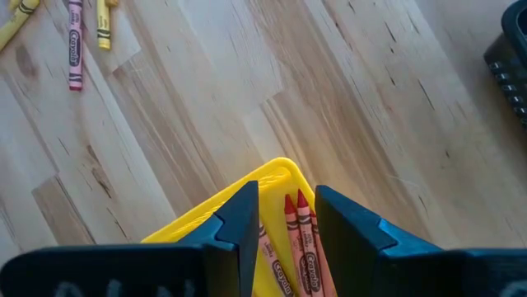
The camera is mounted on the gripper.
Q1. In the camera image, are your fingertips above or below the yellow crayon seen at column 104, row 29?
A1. below

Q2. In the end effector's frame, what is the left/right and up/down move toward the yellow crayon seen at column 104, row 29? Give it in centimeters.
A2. left by 14.0 centimeters, up by 7.0 centimeters

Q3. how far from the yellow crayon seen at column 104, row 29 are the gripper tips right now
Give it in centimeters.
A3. 20.6 centimeters

